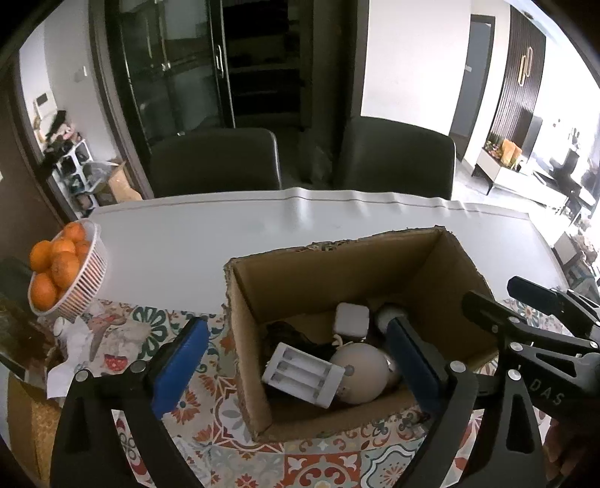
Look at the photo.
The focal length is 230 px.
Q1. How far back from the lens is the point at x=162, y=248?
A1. ~40.3 cm

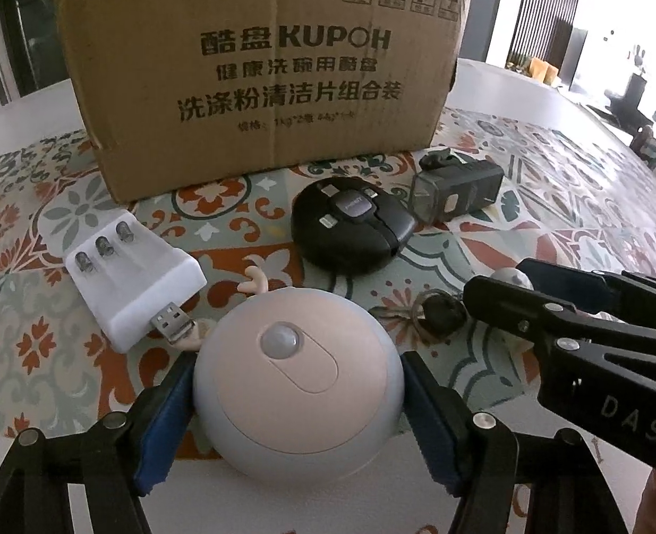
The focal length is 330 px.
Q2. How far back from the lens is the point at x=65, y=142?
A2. ~22.7 cm

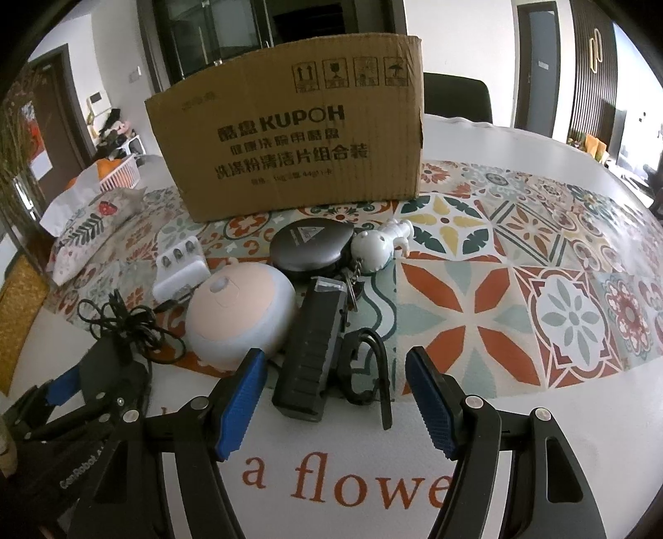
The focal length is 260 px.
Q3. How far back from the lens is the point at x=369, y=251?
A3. ~15.4 cm

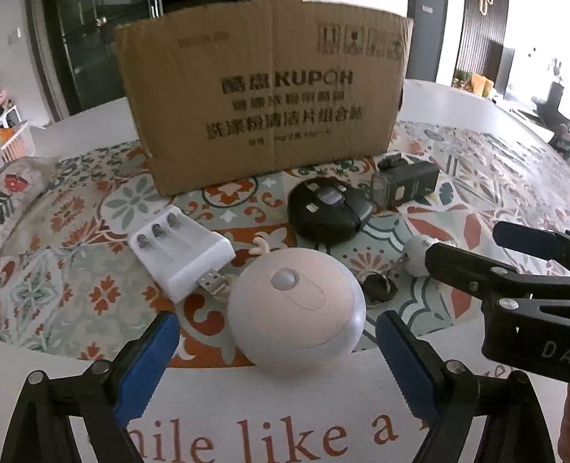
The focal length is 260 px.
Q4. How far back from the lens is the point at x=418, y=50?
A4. ~254.1 cm

